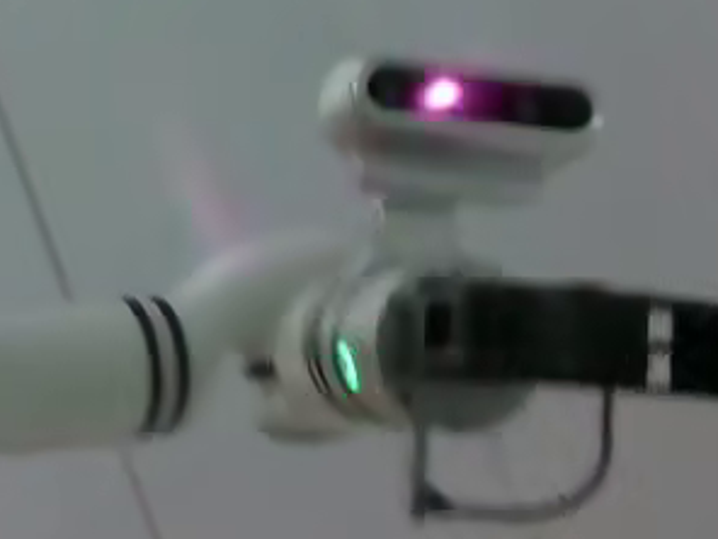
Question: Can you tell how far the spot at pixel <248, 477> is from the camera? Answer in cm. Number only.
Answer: 140.3

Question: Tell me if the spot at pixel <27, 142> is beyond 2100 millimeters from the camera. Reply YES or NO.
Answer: NO

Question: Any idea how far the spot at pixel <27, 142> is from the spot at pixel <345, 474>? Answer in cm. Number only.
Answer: 43.3

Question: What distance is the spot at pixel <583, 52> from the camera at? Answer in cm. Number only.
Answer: 131.1

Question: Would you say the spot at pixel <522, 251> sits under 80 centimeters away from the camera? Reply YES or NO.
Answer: NO

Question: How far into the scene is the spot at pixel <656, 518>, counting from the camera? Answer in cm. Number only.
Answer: 137.4

